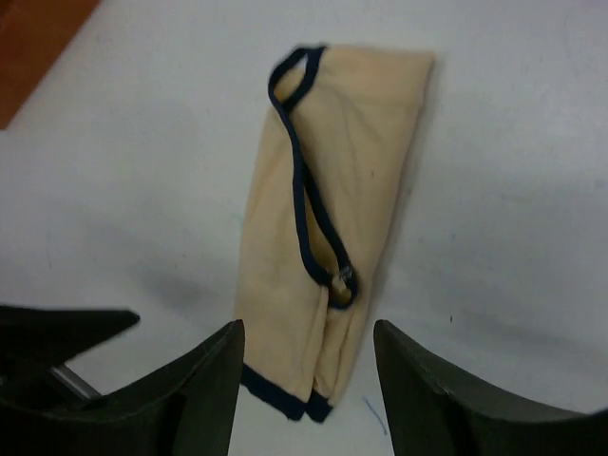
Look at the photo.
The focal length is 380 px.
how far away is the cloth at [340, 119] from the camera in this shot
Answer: 0.203 metres
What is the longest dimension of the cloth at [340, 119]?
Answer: 0.231 metres
